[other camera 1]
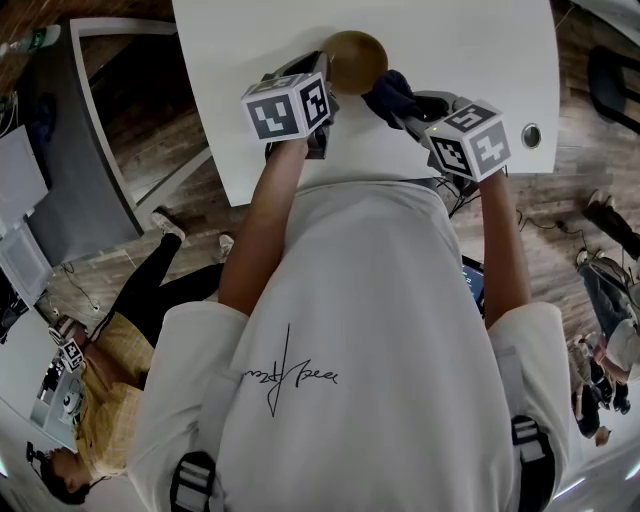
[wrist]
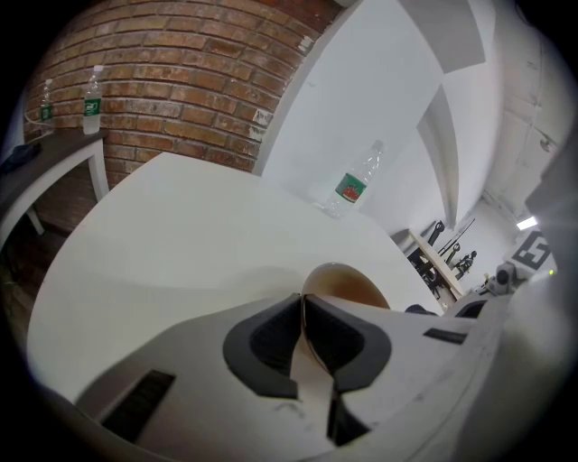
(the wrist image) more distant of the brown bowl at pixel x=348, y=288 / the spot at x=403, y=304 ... The spot at x=403, y=304
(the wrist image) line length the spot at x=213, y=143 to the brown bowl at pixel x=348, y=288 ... 53.2 cm
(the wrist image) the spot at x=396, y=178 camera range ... 70.8 cm
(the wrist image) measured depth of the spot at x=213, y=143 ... 36.8 cm
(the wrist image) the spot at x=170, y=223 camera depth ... 12.4 cm
